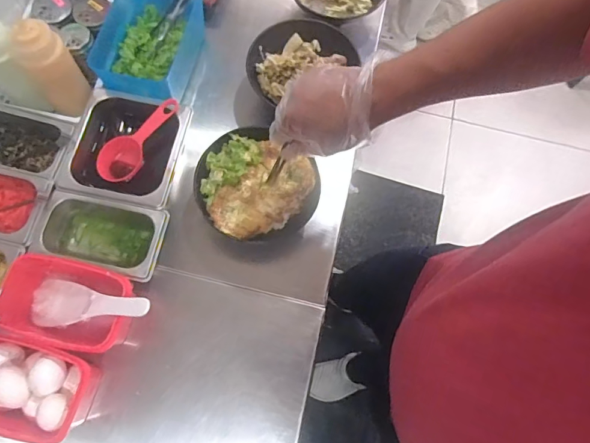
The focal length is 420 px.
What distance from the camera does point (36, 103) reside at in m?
0.663

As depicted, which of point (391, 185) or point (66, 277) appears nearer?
point (66, 277)

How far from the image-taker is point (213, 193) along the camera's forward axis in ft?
2.017

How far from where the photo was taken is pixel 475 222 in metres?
1.572

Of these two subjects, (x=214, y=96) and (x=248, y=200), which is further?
(x=214, y=96)

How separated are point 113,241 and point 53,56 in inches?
10.54

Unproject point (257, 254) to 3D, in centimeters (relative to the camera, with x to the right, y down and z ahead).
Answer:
(-6.2, 5.4, 69.0)

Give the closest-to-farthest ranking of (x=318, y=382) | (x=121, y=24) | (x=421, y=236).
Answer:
(x=121, y=24) → (x=318, y=382) → (x=421, y=236)

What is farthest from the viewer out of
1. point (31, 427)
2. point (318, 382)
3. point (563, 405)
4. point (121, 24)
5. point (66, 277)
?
point (318, 382)

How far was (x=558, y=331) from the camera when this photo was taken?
0.806 ft

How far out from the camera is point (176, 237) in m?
0.676

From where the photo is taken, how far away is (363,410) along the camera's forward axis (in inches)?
51.05

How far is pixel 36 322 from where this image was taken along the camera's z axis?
577mm

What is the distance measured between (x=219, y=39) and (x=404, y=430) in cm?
72.8

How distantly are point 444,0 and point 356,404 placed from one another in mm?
1454

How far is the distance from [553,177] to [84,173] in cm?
162.5

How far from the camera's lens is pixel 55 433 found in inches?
19.36

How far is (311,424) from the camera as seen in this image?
51.13 inches

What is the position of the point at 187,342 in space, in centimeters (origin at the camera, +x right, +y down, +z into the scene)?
(-15.8, 17.8, 62.1)

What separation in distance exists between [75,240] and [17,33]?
285 millimetres

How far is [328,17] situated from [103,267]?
0.542m

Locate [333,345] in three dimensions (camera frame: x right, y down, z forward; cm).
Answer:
(11.8, 38.1, 131.3)

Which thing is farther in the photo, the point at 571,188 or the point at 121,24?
the point at 571,188
